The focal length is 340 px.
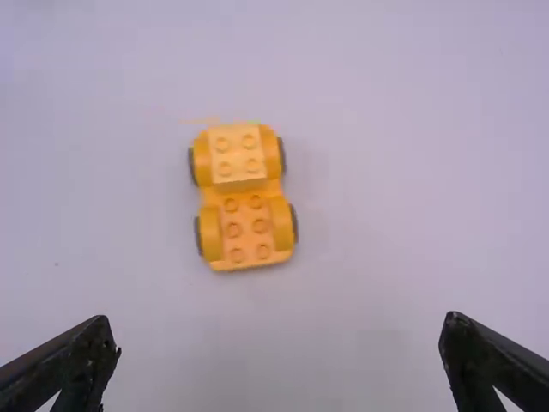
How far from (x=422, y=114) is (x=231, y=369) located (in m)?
0.231

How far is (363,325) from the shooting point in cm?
21.4

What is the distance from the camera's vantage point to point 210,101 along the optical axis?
256 mm

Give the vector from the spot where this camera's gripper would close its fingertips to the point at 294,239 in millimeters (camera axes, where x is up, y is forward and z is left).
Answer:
(16, 115, -11)

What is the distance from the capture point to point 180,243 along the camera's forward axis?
223 mm

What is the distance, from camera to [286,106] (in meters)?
0.258

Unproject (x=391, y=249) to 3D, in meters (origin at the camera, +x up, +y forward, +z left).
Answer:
(-0.027, 0.230, -0.079)

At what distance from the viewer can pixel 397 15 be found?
0.291m

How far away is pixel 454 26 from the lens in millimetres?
291

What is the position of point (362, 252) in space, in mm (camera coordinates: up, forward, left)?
(-29, 228, -59)

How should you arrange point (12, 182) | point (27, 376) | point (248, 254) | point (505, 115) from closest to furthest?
point (27, 376)
point (248, 254)
point (12, 182)
point (505, 115)

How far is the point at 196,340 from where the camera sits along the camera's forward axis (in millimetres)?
206

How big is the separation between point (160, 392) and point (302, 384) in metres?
0.084

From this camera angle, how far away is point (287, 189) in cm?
23.8

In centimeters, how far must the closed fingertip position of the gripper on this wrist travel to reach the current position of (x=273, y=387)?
12.8

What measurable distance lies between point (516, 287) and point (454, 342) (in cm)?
18.3

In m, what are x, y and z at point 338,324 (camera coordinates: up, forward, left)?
(-0.073, 0.214, -0.040)

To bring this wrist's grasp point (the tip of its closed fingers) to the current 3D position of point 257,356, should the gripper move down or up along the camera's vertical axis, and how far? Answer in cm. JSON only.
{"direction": "down", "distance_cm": 5.5}

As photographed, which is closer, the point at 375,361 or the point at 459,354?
the point at 459,354

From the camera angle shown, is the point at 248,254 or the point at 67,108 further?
the point at 67,108

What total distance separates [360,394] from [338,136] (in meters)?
0.175

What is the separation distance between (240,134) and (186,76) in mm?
94

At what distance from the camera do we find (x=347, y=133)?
25.4cm

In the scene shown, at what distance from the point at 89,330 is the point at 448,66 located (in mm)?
310

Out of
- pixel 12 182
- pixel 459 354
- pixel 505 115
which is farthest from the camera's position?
pixel 505 115

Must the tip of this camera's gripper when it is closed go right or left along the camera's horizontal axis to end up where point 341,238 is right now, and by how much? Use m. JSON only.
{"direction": "right", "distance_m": 0.045}
